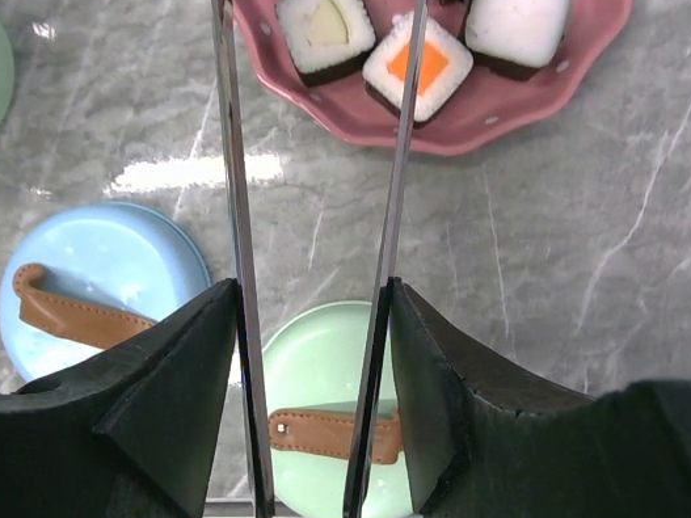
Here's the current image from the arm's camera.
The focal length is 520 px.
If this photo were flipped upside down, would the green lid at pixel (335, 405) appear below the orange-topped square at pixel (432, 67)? no
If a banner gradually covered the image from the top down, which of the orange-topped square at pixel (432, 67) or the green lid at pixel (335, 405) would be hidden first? the orange-topped square
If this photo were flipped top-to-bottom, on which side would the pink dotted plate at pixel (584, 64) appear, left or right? right
